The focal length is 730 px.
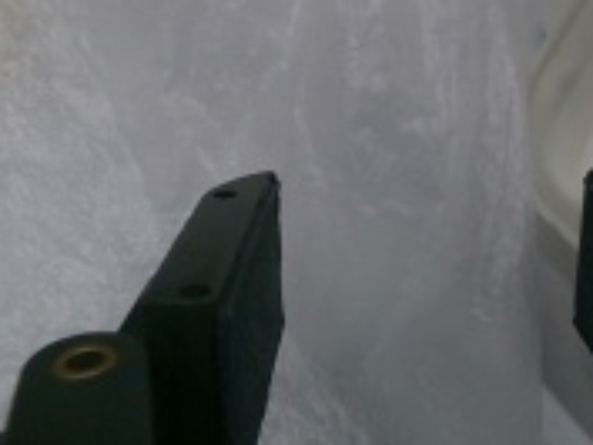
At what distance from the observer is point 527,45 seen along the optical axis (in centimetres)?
15.3

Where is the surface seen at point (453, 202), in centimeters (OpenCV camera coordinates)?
(2.9, -0.4, 13.1)

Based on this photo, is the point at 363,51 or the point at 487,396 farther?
the point at 363,51

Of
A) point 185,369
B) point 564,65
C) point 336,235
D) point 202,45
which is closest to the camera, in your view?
point 185,369

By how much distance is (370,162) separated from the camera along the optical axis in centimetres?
13.8

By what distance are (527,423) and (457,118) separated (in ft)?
0.201

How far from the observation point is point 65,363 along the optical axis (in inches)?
2.73

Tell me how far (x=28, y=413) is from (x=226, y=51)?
4.07 inches

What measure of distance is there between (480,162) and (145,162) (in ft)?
0.202

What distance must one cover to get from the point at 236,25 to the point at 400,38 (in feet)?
0.117

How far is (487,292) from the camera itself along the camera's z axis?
0.386ft

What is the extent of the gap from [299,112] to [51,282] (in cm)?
5.6

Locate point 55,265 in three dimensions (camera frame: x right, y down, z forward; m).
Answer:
(-0.038, 0.007, 0.121)

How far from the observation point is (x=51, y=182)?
5.17 inches

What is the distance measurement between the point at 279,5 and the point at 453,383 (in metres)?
0.093

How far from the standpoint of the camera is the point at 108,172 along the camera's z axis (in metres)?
0.133

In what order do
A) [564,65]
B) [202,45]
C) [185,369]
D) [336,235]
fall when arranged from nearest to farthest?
[185,369], [564,65], [336,235], [202,45]

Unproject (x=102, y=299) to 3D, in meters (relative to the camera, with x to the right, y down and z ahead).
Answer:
(-0.029, 0.012, 0.116)

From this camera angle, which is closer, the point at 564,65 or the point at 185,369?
the point at 185,369

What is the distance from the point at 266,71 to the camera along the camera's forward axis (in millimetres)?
150

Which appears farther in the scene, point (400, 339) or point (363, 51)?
point (363, 51)

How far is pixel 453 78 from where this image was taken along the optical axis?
5.87 inches

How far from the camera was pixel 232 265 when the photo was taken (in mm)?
78
